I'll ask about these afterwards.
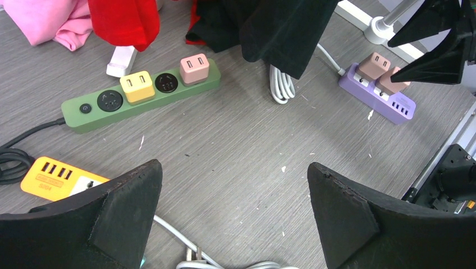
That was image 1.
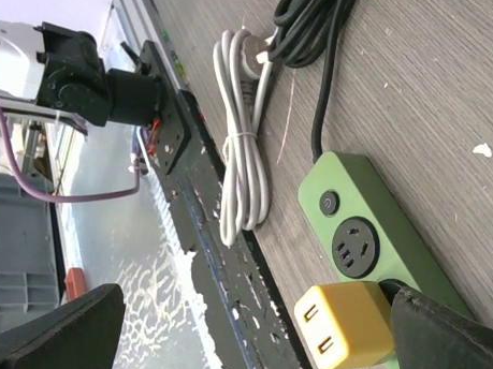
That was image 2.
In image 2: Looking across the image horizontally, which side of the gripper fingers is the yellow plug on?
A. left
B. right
B.
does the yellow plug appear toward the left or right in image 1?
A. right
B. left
B.
